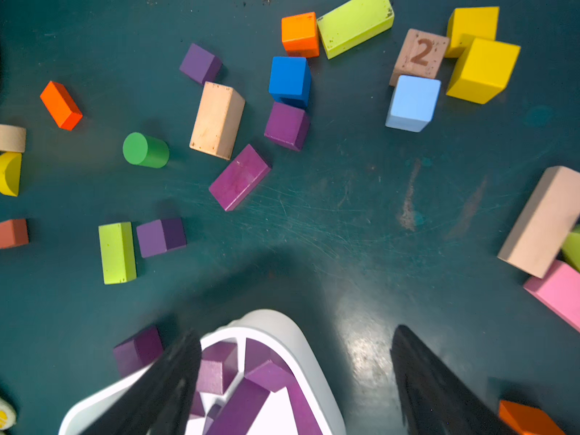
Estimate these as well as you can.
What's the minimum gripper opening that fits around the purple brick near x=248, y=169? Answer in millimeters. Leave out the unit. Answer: 31
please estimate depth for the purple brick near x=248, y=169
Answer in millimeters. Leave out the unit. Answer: 228
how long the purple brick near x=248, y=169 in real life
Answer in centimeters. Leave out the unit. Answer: 5.7
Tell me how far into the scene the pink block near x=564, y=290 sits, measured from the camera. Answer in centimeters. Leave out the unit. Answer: 17.4
